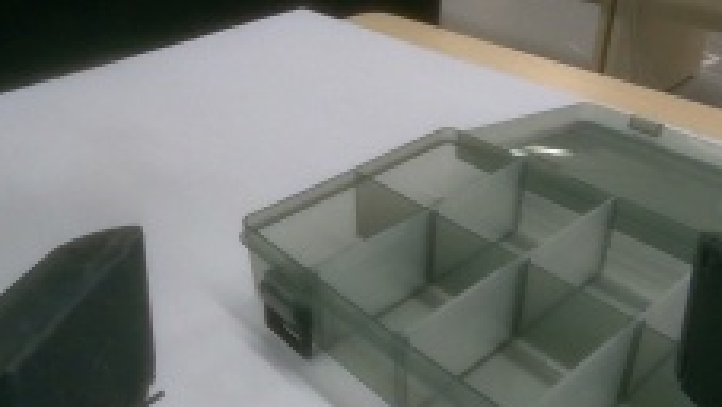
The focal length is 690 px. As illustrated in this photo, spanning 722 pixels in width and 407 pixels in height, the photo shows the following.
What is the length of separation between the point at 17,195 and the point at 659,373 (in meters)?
0.346

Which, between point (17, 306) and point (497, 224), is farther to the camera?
point (497, 224)

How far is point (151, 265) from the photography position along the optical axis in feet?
1.103

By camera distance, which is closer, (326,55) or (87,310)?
(87,310)

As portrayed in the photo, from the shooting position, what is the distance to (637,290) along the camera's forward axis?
0.310 m

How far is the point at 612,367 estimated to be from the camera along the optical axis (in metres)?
0.228

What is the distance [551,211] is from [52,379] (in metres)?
0.288

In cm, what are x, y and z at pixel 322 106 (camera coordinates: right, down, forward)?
(-2.7, -6.9, 49.4)

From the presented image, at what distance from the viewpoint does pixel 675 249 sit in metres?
0.286

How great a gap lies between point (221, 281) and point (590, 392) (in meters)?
0.174

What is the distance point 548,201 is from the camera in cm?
32.7

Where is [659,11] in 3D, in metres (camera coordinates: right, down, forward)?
(0.707, -0.455, 1.649)

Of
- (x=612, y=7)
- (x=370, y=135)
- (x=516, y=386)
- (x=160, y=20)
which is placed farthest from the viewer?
(x=612, y=7)

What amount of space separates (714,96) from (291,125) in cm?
188.3

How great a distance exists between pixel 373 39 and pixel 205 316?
371mm

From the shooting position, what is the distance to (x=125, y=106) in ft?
1.644

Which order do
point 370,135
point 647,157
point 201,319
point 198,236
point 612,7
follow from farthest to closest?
point 612,7 → point 370,135 → point 647,157 → point 198,236 → point 201,319

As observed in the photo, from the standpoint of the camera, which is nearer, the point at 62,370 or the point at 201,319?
the point at 62,370

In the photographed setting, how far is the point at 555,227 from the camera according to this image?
0.330m

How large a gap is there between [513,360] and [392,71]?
0.321 metres

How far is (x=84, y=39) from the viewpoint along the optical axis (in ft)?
2.779

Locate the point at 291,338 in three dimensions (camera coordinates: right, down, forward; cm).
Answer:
(-2.8, 5.5, 27.9)

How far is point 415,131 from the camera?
0.455m
